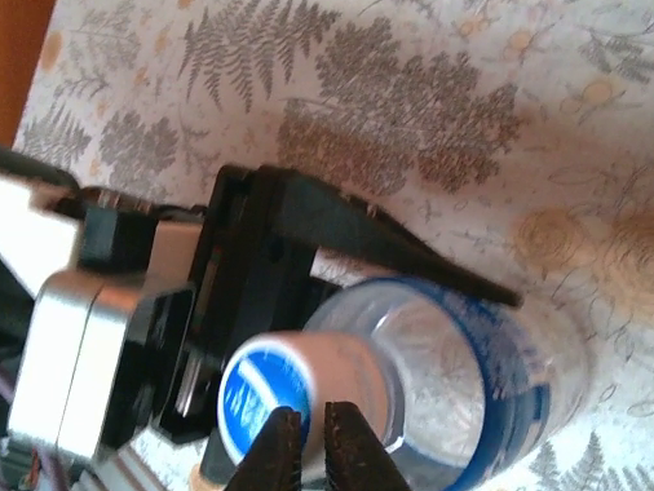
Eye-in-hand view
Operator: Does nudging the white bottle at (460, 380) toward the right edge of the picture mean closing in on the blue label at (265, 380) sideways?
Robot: No
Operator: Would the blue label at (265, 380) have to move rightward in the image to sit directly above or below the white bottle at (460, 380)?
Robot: Yes
